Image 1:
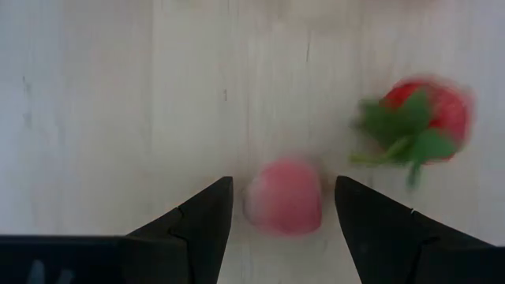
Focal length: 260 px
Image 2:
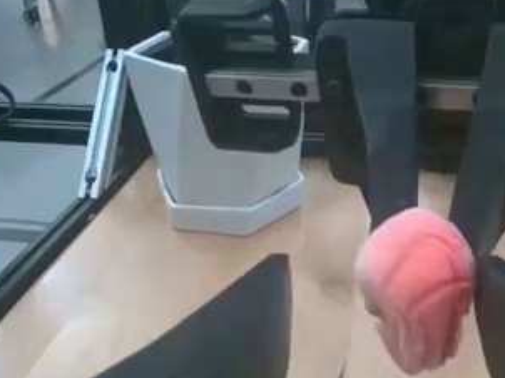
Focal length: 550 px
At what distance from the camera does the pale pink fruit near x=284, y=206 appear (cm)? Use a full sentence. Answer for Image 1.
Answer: The pale pink fruit near x=284, y=206 sits 9.5 cm from the camera.
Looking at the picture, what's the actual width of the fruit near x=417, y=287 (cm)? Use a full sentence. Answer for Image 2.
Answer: To fit around the fruit near x=417, y=287, the fingers should spread 2.3 cm.
